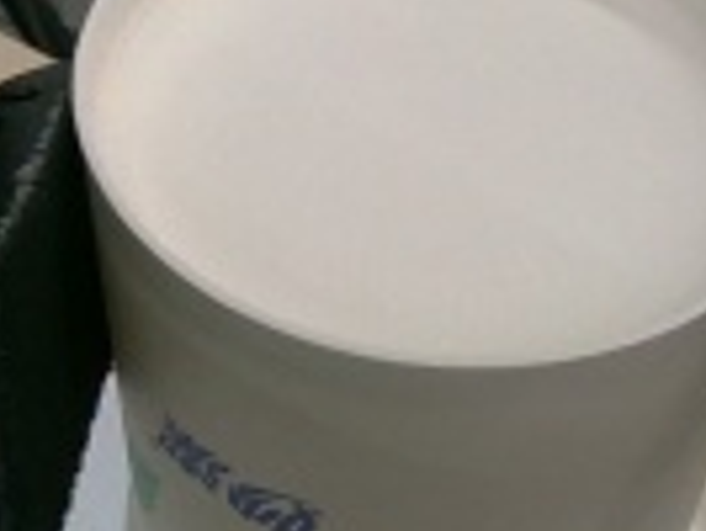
Query: How far off is the top paper cup located at column 437, row 369 from whoever took this picture, in cm?
Result: 7.6cm.
Query: If you measured straight from the spot at column 273, row 146 to the spot at column 506, row 7 with a ruler, what would you get, in cm?
Result: 2.7cm.
Query: Give me the range from the camera to the spot at column 283, row 209. I need it in cm.
Result: 8.8cm.
